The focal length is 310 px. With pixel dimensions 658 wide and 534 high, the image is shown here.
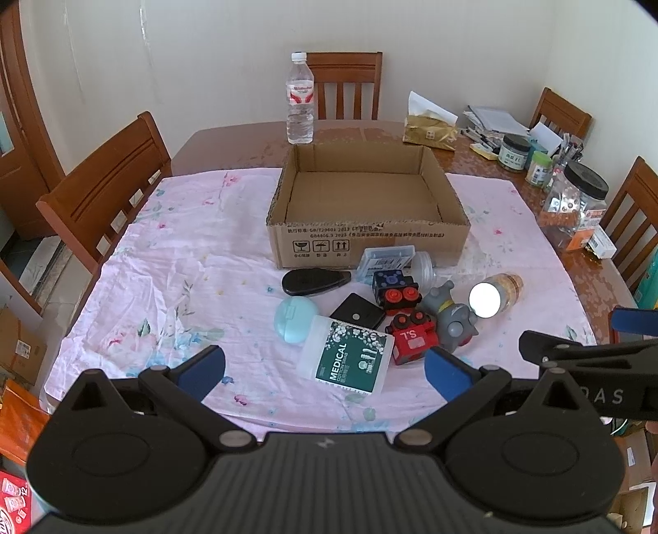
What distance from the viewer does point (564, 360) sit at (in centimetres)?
10.3

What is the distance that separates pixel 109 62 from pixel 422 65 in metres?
1.580

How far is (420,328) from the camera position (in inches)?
12.32

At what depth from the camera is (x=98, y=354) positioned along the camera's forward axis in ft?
1.014

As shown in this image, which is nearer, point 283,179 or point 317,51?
point 283,179

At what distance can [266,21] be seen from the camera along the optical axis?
3.216 feet

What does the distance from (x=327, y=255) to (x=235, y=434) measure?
1.089ft

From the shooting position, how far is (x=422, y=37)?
1030mm

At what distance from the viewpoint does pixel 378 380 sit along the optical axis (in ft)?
0.873

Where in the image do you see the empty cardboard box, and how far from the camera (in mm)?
[366,206], 479 mm

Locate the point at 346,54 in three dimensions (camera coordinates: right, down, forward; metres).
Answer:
(0.089, -0.978, 1.086)

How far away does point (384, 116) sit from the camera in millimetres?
1354

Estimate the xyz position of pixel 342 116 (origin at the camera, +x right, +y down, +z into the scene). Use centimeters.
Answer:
(8.0, -75.7, 130.1)

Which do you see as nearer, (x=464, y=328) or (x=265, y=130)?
(x=464, y=328)

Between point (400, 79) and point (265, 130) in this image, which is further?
point (400, 79)

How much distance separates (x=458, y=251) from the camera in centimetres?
37.8

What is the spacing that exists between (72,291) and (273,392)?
5.977 ft

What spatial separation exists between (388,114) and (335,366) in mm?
1425
